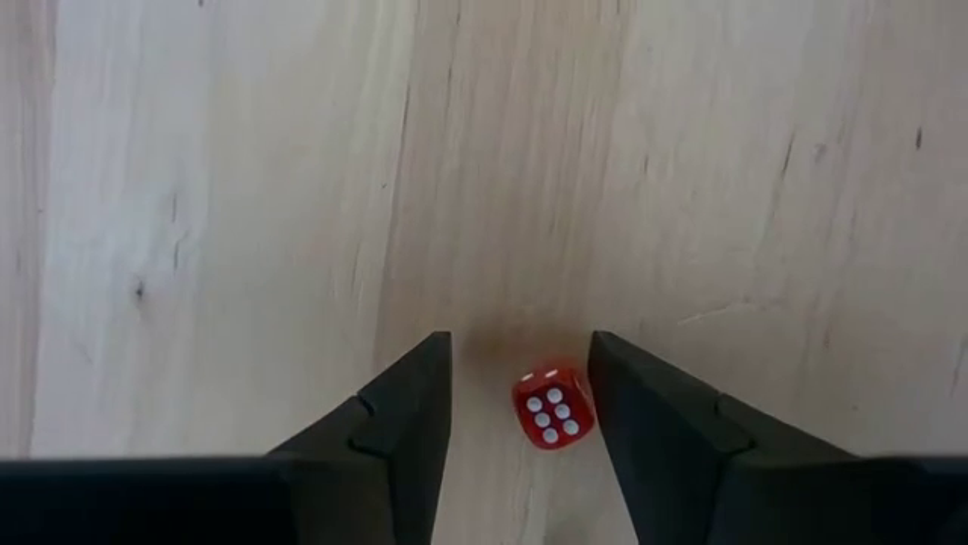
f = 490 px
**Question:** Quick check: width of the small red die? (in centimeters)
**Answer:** About 1.5 cm, judging by the image.

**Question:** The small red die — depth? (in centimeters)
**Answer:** Looks like 10.2 cm.

